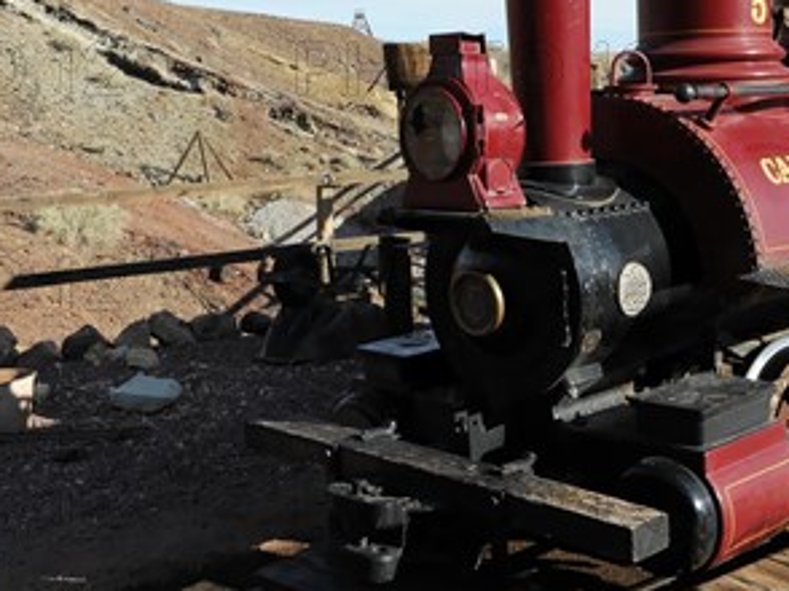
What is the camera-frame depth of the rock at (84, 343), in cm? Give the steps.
Edges: (62, 358), (101, 333)
True span parallel to the image plane ≈ 37.3 cm
Span in pixels = √((101 − 62)² + (358 − 333)²) = 46 px
Focal length ≈ 1160 px
Distance = focal length × true span / span in pixels = 1160 × 37.3 / 46 = 940.6 cm
